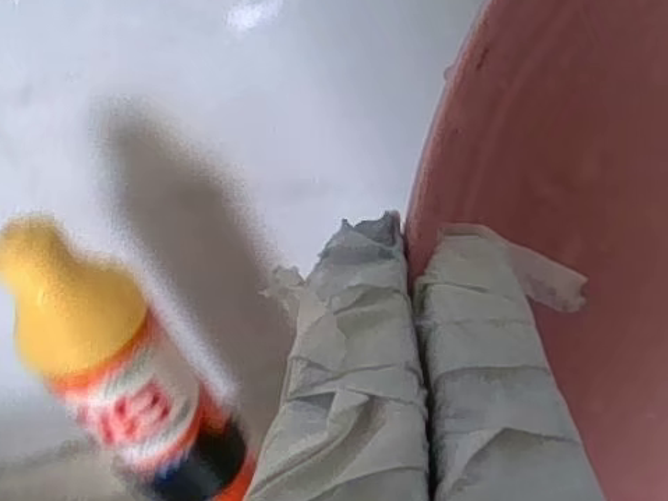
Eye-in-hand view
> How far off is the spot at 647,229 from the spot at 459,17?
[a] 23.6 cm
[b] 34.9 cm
a
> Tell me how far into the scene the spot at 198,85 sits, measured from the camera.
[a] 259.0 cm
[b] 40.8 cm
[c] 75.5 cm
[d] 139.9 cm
b
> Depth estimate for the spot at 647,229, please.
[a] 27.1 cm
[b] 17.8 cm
b
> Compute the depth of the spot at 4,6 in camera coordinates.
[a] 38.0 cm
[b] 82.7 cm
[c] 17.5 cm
a
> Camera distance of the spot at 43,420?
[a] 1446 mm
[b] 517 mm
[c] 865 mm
b
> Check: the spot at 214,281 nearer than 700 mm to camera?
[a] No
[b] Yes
b
